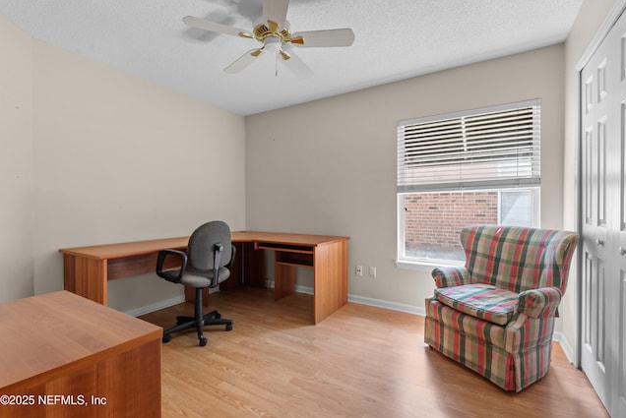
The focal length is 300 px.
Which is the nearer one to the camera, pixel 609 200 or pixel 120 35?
pixel 609 200

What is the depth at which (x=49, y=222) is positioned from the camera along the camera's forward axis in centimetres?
247

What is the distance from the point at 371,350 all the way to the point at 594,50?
247 centimetres

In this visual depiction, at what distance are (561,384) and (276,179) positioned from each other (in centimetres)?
337

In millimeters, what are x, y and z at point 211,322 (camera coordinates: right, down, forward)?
(-912, 1014, 2660)

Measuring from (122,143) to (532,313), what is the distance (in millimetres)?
3663

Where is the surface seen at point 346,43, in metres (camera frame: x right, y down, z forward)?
(0.22, -1.07, 1.91)

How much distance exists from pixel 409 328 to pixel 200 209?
2734 millimetres

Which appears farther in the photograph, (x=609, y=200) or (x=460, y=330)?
(x=460, y=330)

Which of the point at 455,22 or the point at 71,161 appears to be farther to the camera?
the point at 71,161

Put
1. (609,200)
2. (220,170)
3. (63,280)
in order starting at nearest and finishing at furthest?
(609,200)
(63,280)
(220,170)

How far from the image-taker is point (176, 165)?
11.2ft

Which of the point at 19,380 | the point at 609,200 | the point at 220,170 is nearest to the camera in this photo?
the point at 19,380

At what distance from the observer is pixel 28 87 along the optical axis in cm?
231

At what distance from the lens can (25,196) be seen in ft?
7.53

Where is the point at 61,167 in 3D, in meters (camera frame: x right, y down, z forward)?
(-2.15, -0.35, 2.54)

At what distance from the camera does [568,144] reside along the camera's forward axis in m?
2.30

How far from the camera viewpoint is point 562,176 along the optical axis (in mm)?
2432

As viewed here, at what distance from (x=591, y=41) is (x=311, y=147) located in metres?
2.60

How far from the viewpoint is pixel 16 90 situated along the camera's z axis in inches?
87.3

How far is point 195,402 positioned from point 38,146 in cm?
233

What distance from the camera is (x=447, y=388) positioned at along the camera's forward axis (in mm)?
1844

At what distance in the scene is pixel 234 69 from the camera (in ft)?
7.64
